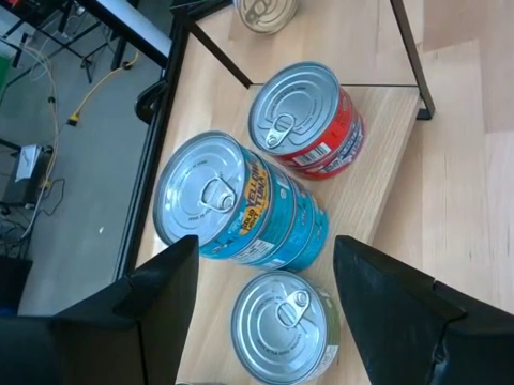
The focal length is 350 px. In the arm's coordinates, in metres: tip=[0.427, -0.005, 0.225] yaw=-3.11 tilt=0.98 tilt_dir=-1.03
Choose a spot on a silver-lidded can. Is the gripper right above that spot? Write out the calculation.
Silver-lidded can: pixel (284, 327)
Spot straight below the gripper: (415, 324)
Gap right in the image ≈ -0.077 m
Gap up in the image ≈ -0.004 m
Image right, in the arm's axes = (cos(yaw), sin(yaw)) = (cos(-3.11), sin(-3.11)) = (-1.000, -0.032)
Image up, in the arm's axes = (-sin(yaw), cos(yaw)) = (0.032, -1.000)
Move = gap right * image right + gap up * image up = -0.077 * (-1.000, -0.032) + (-0.004) * (0.032, -1.000) = (0.077, 0.006) m
Target = tip + move = (0.427, -0.005) + (0.077, 0.006) = (0.504, 0.001) m
Distance to move = sqrt(0.077^2 + 0.006^2) = 0.077 m
Lined up (within 0.02 m)? 0.077 >= 0.02, so no
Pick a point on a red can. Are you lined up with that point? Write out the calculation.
Red can: pixel (306, 121)
Spot straight below the gripper: (415, 324)
Gap right in the image ≈ -0.025 m
Gap up in the image ≈ 0.144 m
Image right, in the arm's axes = (cos(yaw), sin(yaw)) = (cos(-3.11), sin(-3.11)) = (-1.000, -0.032)
Image up, in the arm's axes = (-sin(yaw), cos(yaw)) = (0.032, -1.000)
Move = gap right * image right + gap up * image up = -0.025 * (-1.000, -0.032) + 0.144 * (0.032, -1.000) = (0.030, -0.143) m
Target = tip + move = (0.427, -0.005) + (0.030, -0.143) = (0.457, -0.148) m
Distance to move = sqrt(0.030^2 + (-0.143)^2) = 0.146 m
Lined up (within 0.02 m)? 0.146 >= 0.02, so no
